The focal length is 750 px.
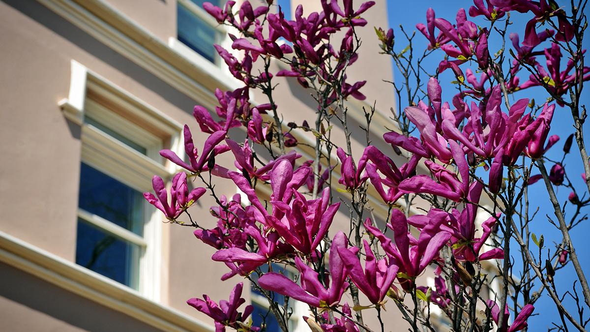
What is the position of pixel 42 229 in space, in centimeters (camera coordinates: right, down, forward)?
(-177, 45, 525)

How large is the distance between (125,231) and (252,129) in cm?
295

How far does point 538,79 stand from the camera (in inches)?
106

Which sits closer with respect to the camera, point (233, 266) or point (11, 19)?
point (233, 266)

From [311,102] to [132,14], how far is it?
2.77 metres

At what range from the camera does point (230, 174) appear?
244cm

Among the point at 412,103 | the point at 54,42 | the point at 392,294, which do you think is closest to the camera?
the point at 392,294

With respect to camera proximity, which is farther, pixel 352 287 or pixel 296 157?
pixel 352 287

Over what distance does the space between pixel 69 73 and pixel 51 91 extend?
0.29 m

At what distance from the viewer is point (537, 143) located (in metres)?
2.22

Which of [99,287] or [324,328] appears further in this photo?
[99,287]

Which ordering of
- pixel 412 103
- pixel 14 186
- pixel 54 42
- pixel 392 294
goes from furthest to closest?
pixel 54 42 → pixel 14 186 → pixel 412 103 → pixel 392 294

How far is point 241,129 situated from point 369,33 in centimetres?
390

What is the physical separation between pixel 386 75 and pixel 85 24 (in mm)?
5473

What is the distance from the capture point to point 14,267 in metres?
4.91

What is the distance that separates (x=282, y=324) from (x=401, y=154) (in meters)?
1.27

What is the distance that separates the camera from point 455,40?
10.3 ft

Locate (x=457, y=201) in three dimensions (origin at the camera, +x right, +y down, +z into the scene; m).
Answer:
(0.46, 0.10, 2.12)

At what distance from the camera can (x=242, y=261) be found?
2066mm

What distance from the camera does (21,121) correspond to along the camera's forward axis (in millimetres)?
5488

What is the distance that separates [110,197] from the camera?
20.6 feet

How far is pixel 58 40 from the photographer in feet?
20.4

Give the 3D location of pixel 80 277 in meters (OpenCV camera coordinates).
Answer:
(-1.49, 0.77, 5.23)
